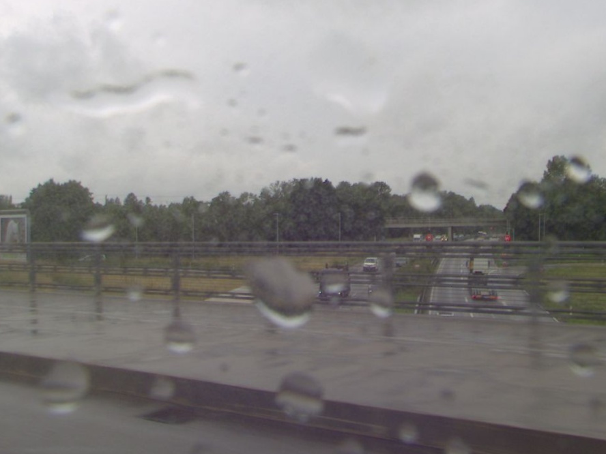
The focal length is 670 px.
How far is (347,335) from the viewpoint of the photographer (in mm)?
8187

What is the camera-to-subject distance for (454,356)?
6893mm

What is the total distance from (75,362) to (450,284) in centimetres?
515

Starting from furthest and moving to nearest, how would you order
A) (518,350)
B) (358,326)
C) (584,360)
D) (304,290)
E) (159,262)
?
(159,262), (304,290), (358,326), (518,350), (584,360)

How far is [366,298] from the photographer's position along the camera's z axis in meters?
10.2

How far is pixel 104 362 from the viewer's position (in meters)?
6.93

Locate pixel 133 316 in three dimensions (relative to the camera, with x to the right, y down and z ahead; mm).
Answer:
(-2589, 1328, 10292)

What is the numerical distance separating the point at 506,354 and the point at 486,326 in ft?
6.12

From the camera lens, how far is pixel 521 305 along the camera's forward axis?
29.3 feet

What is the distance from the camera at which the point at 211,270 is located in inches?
473

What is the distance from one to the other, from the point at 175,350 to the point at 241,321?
6.93 ft

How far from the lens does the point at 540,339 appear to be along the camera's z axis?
8399 mm

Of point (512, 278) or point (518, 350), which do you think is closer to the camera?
point (518, 350)

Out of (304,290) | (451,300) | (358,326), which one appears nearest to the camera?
(358,326)

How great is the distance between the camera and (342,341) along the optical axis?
7932mm

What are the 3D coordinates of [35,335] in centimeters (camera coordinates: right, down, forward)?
(-349, 137, 878)

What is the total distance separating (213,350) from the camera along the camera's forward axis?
24.7 feet

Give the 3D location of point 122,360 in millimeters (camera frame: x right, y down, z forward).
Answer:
(-1879, 1351, 7010)

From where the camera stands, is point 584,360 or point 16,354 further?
point 16,354

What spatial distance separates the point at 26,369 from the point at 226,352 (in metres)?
2.26

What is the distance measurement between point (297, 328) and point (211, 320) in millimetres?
1592

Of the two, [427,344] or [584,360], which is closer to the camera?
[584,360]

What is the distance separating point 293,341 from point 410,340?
4.51ft
